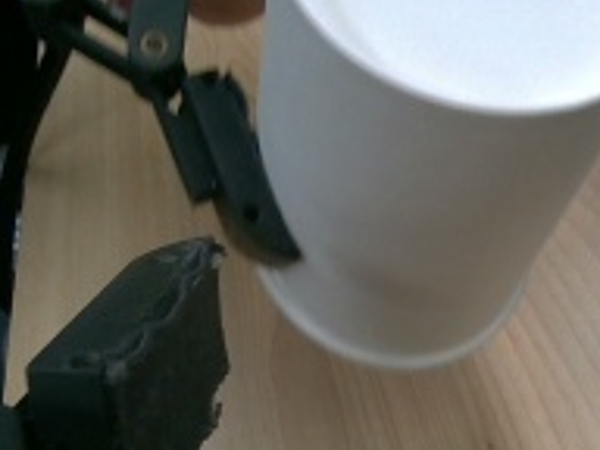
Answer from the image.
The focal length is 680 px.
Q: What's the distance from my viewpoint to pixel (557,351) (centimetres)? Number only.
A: 22.1
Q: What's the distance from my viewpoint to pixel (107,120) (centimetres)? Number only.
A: 40.4
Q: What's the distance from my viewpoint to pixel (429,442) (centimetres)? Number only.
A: 21.8
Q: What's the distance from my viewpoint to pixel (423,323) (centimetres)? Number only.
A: 15.0
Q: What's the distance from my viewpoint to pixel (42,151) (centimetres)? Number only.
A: 40.7
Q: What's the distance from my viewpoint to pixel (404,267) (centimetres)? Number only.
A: 13.1
